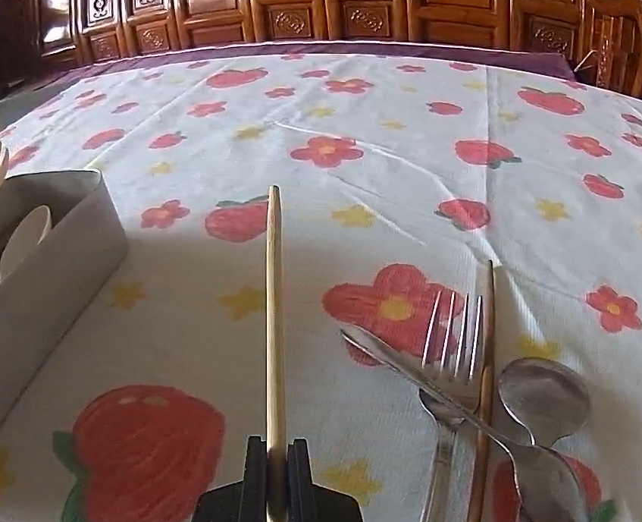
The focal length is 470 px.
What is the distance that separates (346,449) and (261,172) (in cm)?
23.3

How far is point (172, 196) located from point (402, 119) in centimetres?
21.7

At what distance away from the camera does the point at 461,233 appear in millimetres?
273

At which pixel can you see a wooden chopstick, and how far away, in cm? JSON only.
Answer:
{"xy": [274, 359], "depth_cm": 14.1}

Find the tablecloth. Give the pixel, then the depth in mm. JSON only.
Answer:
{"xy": [431, 131], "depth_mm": 389}

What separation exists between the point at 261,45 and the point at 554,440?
1.26 metres

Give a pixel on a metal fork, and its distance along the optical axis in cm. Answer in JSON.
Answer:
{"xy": [446, 359], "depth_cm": 20.1}

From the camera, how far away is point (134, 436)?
179 millimetres

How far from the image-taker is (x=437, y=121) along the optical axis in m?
0.41

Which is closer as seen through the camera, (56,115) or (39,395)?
(39,395)

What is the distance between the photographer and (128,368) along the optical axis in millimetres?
209

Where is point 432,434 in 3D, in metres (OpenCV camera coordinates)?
(0.045, 0.067, 0.173)

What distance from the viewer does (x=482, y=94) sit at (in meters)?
0.47

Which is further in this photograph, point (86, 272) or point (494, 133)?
point (494, 133)

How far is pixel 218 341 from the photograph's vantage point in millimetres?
220

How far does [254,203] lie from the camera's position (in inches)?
12.41

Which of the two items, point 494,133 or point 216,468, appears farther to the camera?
point 494,133

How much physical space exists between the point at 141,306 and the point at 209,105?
0.32 metres

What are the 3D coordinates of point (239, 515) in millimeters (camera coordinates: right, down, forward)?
(-16, 51, 83)

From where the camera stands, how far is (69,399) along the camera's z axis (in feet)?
0.64
